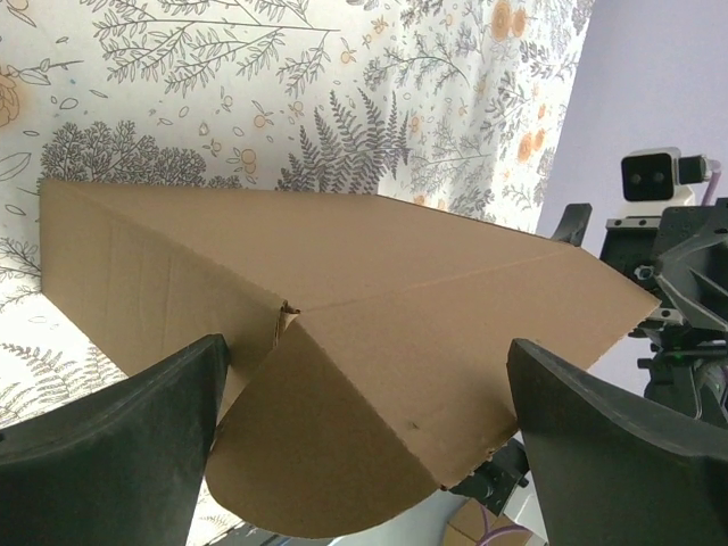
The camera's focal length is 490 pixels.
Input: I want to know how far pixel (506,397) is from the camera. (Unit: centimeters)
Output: Roughly 14.1 centimeters.
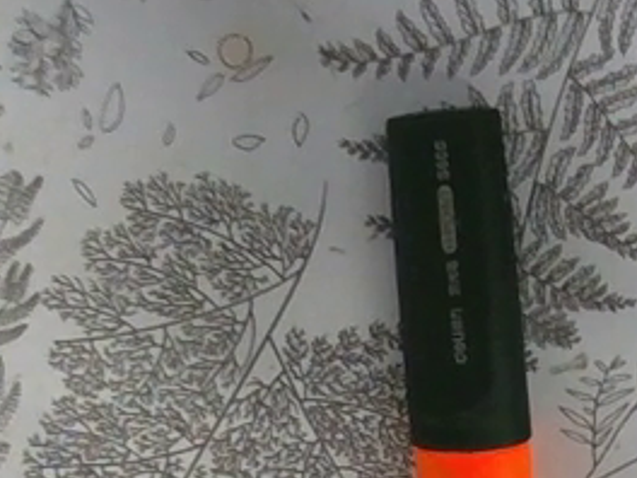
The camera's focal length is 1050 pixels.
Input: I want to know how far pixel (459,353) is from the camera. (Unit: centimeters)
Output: Roughly 22.4 centimeters.
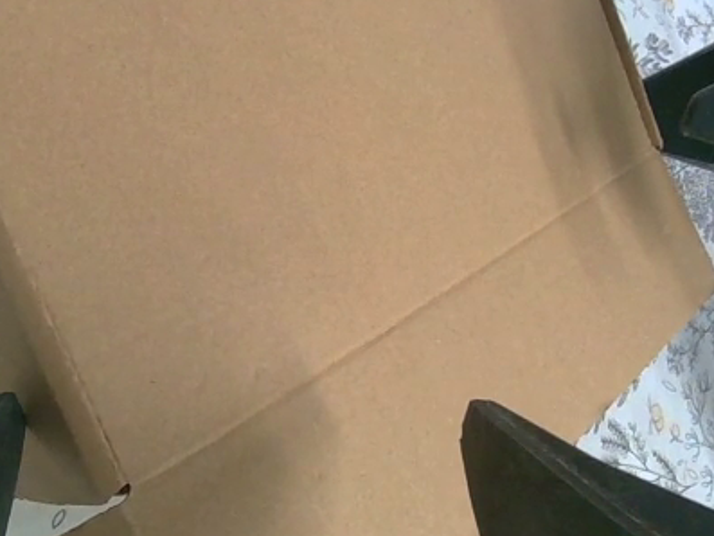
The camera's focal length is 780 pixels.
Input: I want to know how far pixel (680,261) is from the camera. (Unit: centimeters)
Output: Roughly 31.2 centimeters.
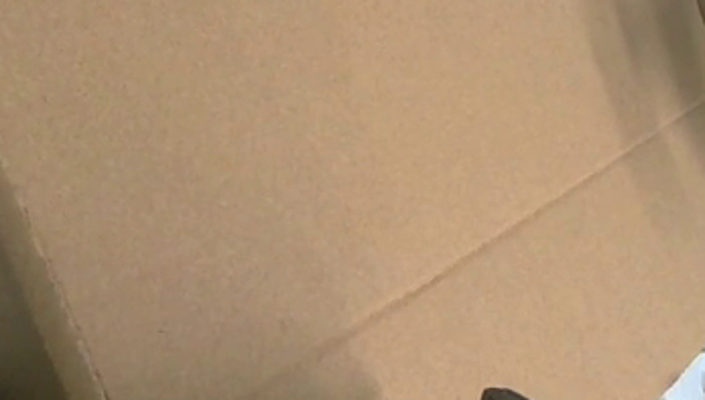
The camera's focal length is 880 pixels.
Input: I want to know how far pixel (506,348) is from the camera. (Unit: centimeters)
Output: Roughly 20.8 centimeters.
